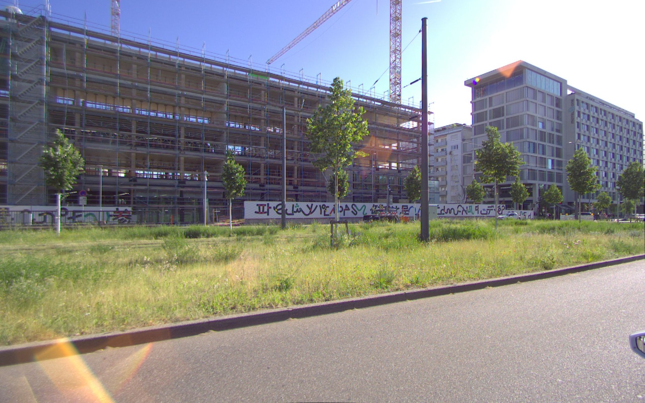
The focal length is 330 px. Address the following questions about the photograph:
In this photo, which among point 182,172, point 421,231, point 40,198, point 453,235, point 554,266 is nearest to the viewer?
point 554,266

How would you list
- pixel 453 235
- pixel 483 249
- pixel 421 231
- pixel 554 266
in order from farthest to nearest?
1. pixel 421 231
2. pixel 453 235
3. pixel 483 249
4. pixel 554 266

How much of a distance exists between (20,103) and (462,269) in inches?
1776

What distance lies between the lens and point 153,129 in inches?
1801

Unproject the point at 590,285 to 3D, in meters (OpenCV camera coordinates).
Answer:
(5.01, 1.48, 6.24)

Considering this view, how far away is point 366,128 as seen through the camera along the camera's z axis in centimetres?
1117

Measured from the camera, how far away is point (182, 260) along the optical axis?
854 cm

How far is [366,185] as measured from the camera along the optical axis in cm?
5795

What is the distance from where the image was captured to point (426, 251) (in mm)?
9691

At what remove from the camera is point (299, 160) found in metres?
51.2

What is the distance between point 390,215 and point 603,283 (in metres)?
31.1

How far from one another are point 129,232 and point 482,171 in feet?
64.4

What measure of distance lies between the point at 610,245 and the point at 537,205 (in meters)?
75.4

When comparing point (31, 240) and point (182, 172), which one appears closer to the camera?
point (31, 240)

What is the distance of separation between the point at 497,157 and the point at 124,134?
39.2 metres

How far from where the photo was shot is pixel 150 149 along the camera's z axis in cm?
3884

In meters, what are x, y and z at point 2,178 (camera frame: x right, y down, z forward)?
(-31.24, -2.35, 32.07)

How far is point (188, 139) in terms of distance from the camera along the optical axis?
50.3 metres

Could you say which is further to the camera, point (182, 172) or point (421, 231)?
point (182, 172)

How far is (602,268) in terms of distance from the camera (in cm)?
786

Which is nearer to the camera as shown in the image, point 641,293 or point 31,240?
point 641,293

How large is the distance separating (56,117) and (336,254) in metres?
40.2

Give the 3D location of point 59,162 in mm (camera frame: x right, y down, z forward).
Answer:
(-15833, -2395, 19754)
